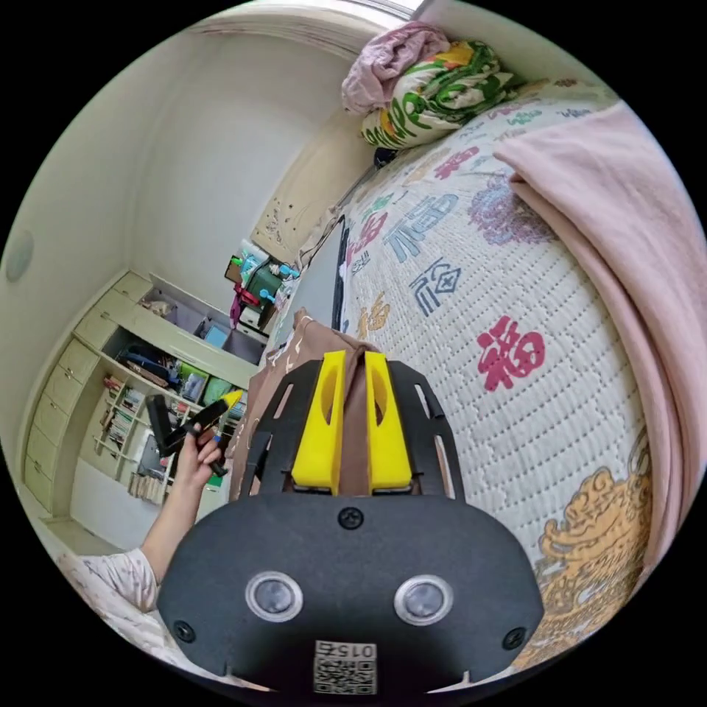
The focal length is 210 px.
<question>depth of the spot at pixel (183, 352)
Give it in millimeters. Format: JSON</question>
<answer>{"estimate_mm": 2144}</answer>
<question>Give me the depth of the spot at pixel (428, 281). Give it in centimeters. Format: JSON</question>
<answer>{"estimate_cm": 21.9}</answer>
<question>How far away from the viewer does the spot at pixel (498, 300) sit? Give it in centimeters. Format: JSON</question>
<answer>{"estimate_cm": 13.9}</answer>
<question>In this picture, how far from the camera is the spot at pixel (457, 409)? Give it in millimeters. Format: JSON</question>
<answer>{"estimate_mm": 137}</answer>
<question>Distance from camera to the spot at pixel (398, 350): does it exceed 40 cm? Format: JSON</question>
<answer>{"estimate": false}</answer>
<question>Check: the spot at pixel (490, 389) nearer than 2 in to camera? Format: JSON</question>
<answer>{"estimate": false}</answer>
